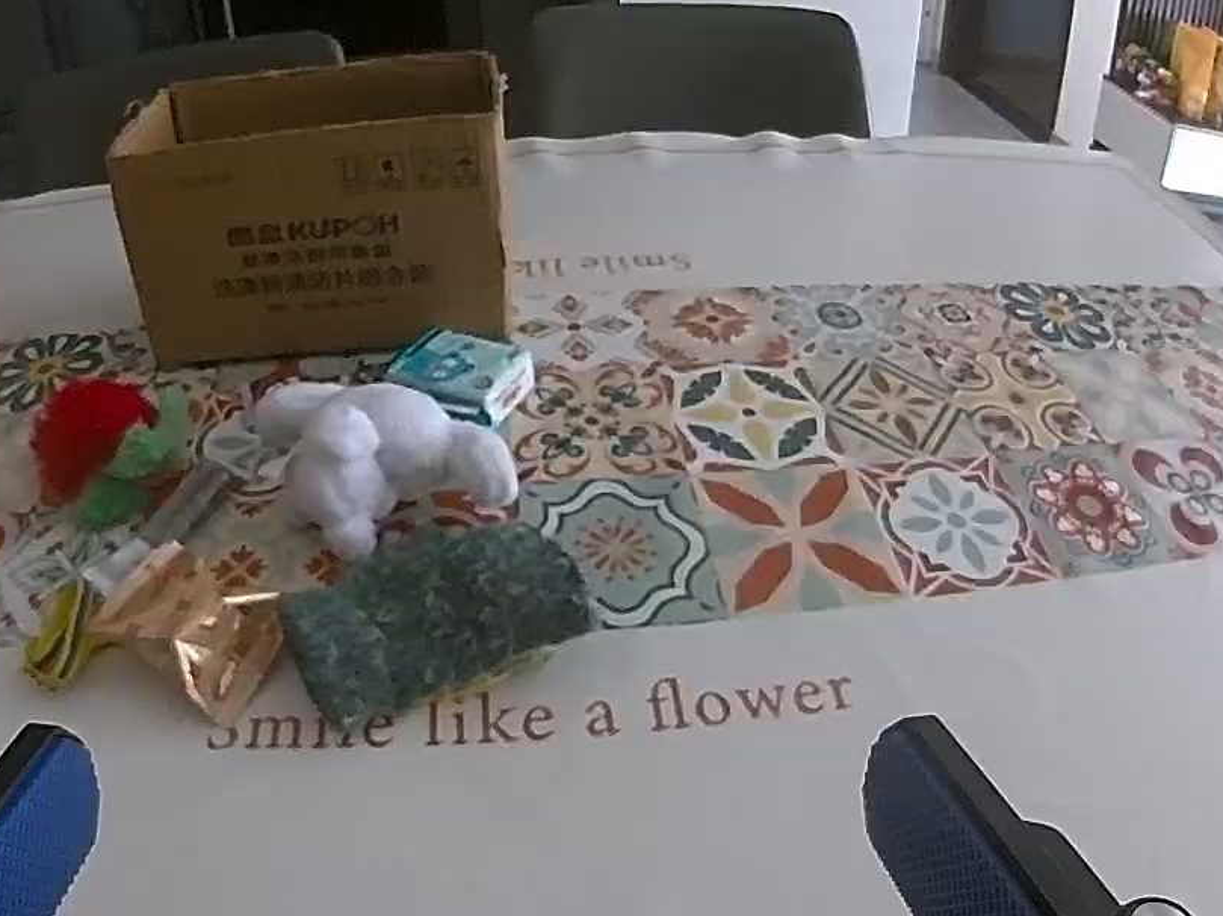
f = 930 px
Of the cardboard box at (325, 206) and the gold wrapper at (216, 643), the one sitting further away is the cardboard box.
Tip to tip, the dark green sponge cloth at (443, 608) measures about 124 mm.
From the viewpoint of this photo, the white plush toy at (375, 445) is 439 mm away.
